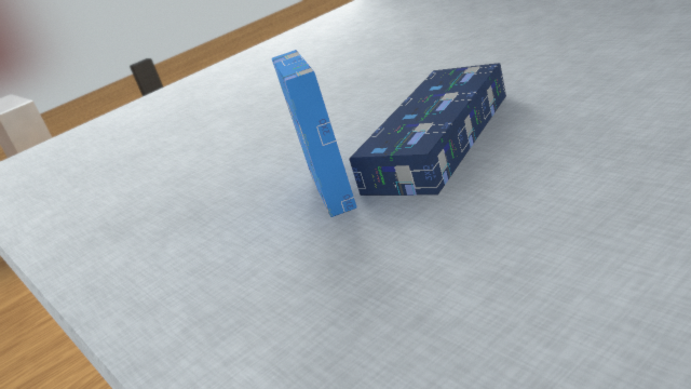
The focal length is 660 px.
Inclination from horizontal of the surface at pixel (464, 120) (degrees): 89°
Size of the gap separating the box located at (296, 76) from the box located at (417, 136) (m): 0.008 metres
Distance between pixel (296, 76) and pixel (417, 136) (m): 0.116 metres
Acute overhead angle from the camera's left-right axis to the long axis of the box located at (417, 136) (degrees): 62°
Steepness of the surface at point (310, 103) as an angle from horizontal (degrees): 90°
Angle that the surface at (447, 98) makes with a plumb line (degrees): 90°
